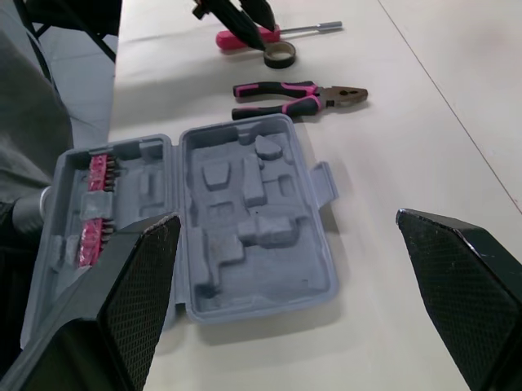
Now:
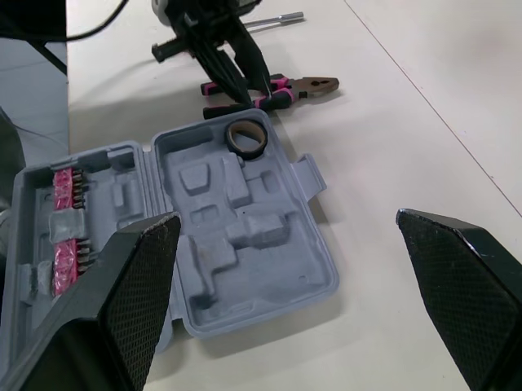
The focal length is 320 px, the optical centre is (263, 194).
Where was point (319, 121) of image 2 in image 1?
[343, 131]
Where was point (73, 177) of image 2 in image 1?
[107, 162]
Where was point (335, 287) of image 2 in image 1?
[334, 294]
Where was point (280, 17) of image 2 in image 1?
[318, 25]
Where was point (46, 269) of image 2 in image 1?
[74, 242]
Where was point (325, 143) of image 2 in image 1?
[345, 153]
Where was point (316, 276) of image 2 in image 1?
[318, 281]
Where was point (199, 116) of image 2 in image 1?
[228, 116]
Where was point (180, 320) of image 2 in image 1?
[183, 305]
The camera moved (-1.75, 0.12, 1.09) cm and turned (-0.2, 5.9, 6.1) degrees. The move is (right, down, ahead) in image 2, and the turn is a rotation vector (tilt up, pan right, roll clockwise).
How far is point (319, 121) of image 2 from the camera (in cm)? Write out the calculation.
Match in image 1: (343, 131)
Lens distortion: small
Corrected for the turn = (343, 131) rotated by (0.2, -5.9, -6.1) degrees = (302, 125)
Parallax in x = 302 − 319 = -17 px
Pixels from centre = 302 − 263 = 39 px
Depth = (focal length × move right − pixels from centre × move ahead) ÷ parallax = (320 × (-1.75) − 39 × 1.09) ÷ (-17) = (-560 − 42.51) ÷ (-17) = -602.51 ÷ (-17) = 35.4 cm
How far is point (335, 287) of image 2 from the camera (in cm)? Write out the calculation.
Match in image 1: (334, 294)
Lens distortion: small
Corrected for the turn = (334, 294) rotated by (0.2, -5.9, -6.1) degrees = (310, 285)
Parallax in x = 310 − 335 = -25 px
Pixels from centre = 310 − 263 = 47 px
Depth = (focal length × move right − pixels from centre × move ahead) ÷ parallax = (320 × (-1.75) − 47 × 1.09) ÷ (-25) = (-560 − 51.23) ÷ (-25) = -611.23 ÷ (-25) = 24.4 cm
